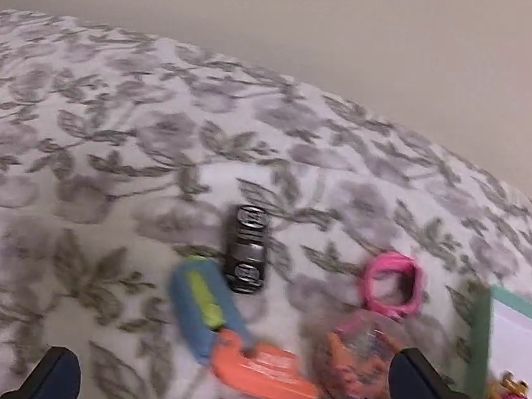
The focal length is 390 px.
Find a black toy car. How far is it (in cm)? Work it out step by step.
Pixel: (249, 226)
Edges: (241, 292), (252, 205)
Span in the image = sqrt((252 - 241)^2 + (292 - 205)^2) = 88 px
Real span: about 6.7 cm
Depth = focal length * real span / span in the image = 390 * 6.7 / 88 = 29.7 cm
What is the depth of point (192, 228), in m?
0.309
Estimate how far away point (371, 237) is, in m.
0.330
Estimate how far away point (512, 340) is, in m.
0.283
